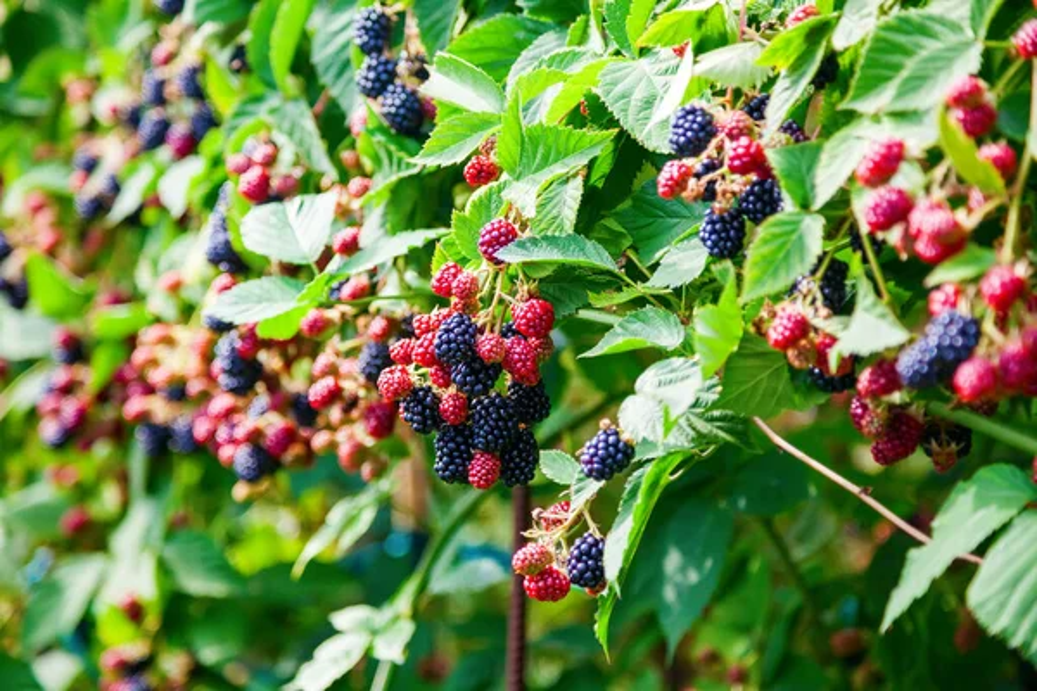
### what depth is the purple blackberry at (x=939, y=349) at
Close to 21.5 in.

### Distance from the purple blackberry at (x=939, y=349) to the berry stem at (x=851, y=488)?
Approximately 5.2 in.

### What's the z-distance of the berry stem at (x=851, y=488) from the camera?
Its depth is about 26.3 in.

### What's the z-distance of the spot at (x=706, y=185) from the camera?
24.3 in from the camera.

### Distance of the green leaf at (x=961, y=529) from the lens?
I'd say 22.9 in.

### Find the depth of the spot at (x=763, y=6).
Approximately 26.1 in.

